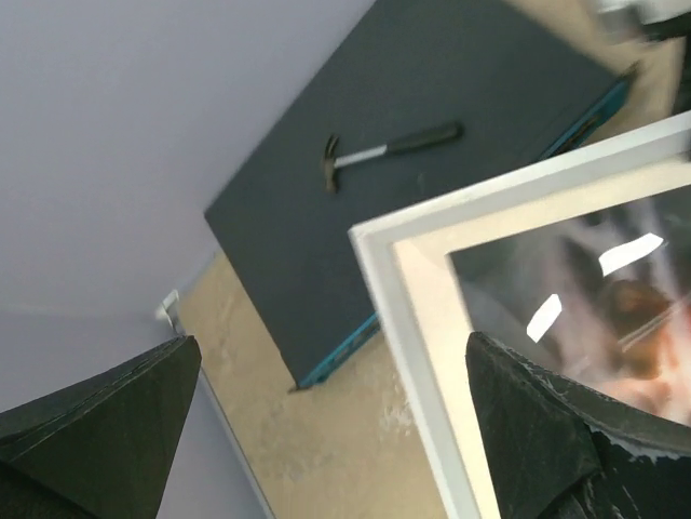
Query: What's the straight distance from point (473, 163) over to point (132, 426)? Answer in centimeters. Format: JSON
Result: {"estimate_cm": 41}
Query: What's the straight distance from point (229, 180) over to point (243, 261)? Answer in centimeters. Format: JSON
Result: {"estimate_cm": 12}
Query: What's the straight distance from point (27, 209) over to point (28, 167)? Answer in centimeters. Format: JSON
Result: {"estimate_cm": 6}
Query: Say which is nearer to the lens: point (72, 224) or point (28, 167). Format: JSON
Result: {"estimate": "point (28, 167)"}
